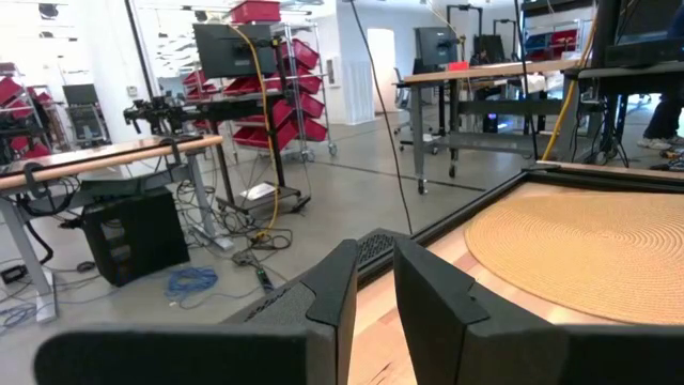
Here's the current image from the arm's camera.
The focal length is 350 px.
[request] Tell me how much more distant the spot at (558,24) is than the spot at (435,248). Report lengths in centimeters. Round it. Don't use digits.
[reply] three hundred forty-nine centimetres
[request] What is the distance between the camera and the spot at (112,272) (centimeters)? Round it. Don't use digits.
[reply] two hundred six centimetres
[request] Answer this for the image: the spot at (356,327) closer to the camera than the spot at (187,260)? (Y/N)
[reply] Y
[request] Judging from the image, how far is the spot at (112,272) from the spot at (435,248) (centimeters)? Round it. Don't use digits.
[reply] two hundred twenty-two centimetres
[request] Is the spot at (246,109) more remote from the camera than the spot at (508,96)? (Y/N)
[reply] N
